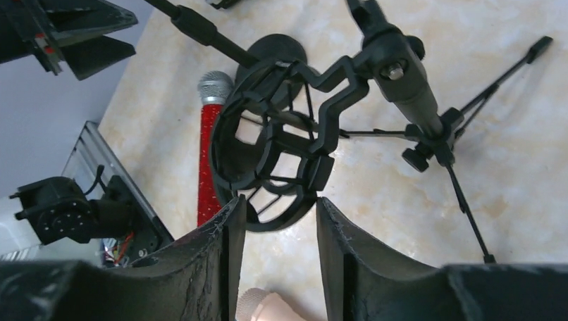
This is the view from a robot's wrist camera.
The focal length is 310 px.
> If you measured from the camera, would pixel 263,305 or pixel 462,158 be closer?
Pixel 462,158 is nearer the lens.
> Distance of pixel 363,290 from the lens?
Depth: 2.2 inches.
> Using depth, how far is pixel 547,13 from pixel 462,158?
I'd say 5.4 inches.
